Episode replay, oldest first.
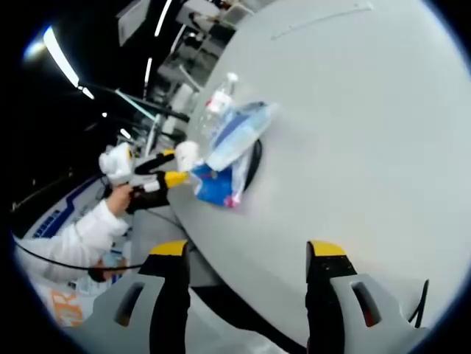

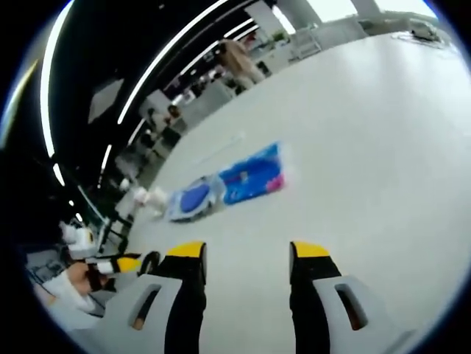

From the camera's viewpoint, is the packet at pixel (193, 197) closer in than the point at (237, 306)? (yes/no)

no

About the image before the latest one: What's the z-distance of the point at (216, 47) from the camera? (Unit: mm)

Somewhere near 2997 mm.

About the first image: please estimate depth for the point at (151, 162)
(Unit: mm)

Somewhere near 339 mm.

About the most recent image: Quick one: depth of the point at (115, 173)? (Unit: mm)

Its depth is about 3748 mm.

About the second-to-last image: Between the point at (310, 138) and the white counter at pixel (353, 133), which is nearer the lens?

The white counter at pixel (353, 133) is closest.

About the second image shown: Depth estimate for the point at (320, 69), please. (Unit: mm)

The point at (320, 69) sits about 453 mm away.

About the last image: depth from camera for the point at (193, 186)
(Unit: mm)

Depth: 423 mm.

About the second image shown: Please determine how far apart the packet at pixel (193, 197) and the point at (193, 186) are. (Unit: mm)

I get 57 mm.

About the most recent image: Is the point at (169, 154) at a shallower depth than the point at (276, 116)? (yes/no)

no

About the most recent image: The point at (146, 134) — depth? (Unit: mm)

The point at (146, 134) sits about 3958 mm away.

